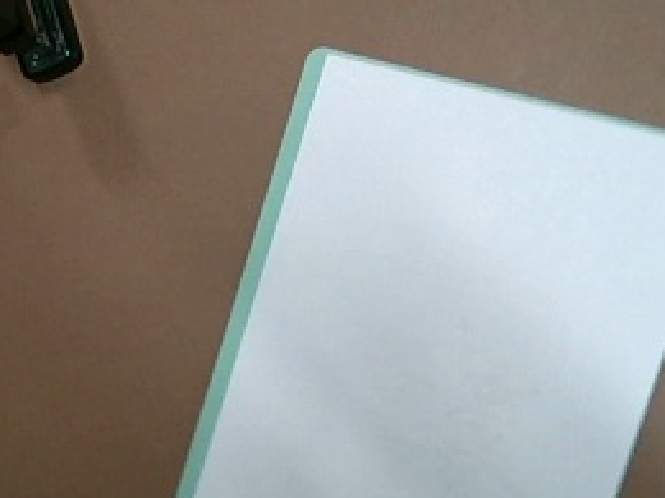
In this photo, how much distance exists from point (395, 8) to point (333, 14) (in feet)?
0.111

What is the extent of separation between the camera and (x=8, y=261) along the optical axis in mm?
594

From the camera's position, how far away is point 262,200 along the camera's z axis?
0.557 m

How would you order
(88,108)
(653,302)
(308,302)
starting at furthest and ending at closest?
(88,108) > (308,302) > (653,302)

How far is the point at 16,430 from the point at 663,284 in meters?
0.377

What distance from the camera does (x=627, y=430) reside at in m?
0.506

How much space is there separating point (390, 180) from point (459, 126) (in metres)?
0.046

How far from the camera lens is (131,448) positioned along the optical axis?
1.871ft

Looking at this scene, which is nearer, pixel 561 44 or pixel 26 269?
pixel 561 44

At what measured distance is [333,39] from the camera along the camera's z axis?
1.806ft

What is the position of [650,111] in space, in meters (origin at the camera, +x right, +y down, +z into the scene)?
(0.157, -0.069, 0.512)

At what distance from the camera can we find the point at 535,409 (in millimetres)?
516

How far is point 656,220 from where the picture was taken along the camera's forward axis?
507 mm

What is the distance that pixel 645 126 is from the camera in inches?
20.11

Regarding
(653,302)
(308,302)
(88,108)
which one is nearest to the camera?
(653,302)

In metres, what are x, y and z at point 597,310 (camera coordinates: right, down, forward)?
(0.131, 0.031, 0.512)

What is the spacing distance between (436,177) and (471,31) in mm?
79

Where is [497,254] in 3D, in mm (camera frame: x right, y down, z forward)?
(84, 3, 524)

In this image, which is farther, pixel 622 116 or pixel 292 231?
pixel 292 231

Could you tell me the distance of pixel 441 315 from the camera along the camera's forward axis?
0.530 meters

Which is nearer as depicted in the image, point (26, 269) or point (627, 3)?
point (627, 3)

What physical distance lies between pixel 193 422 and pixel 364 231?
147mm

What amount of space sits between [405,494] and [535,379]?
0.092 m
